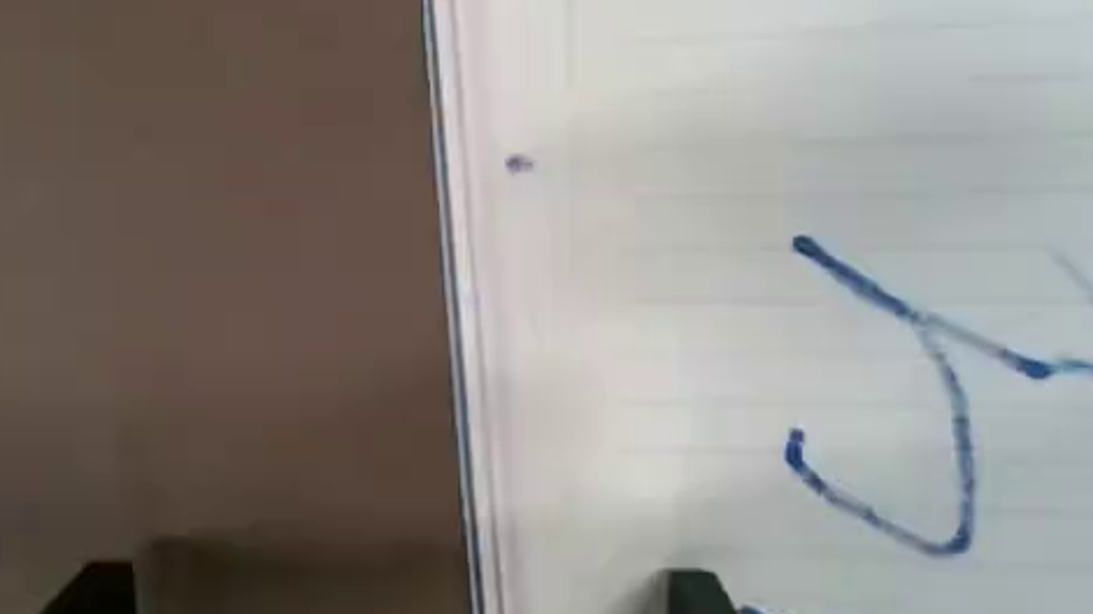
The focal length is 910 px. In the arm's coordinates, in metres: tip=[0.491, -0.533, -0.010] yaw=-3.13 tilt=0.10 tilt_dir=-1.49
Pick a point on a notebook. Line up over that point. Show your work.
Notebook: pixel (817, 152)
Going straight down, the gripper lands at: (405, 580)
Offset right in the picture ≈ 0.064 m
Offset up in the picture ≈ 0.071 m
Picture right, in the arm's axes = (cos(yaw), sin(yaw)) = (cos(-3.13), sin(-3.13)) = (-1.000, -0.012)
Picture up, in the arm's axes = (-sin(yaw), cos(yaw)) = (0.012, -1.000)
Move = offset right × picture right + offset up × picture up = 0.064 × (-1.000, -0.012) + 0.071 × (0.012, -1.000) = (-0.063, -0.072) m
New position = tip + move = (0.491, -0.533) + (-0.063, -0.072) = (0.428, -0.605) m
Distance to move = √((-0.063)² + (-0.072)²) = 0.096 m
Lined up before the move (within 0.02 m)? 0.096 ≥ 0.02, so no
